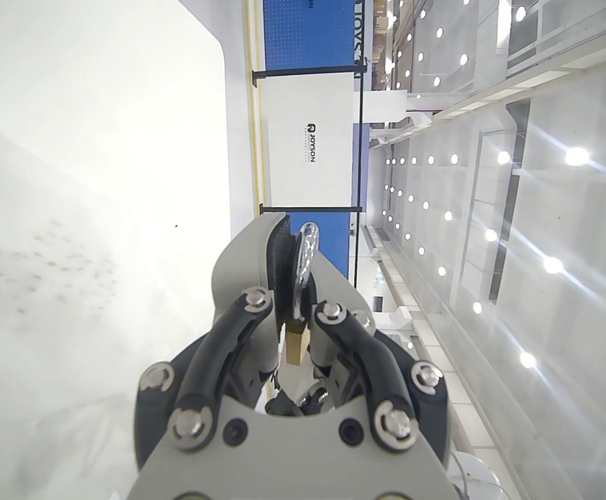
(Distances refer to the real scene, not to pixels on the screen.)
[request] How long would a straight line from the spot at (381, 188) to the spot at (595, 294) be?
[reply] 7.95m
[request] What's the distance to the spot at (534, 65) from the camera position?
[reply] 6.78m
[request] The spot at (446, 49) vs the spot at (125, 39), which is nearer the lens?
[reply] The spot at (125, 39)
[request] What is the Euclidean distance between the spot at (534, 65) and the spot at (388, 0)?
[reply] 6.73m
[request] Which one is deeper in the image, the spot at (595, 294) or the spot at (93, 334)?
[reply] The spot at (595, 294)
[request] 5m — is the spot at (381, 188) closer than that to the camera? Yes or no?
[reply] No
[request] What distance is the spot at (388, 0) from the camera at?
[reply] 10.23m
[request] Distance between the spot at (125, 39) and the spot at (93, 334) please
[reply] 0.32m
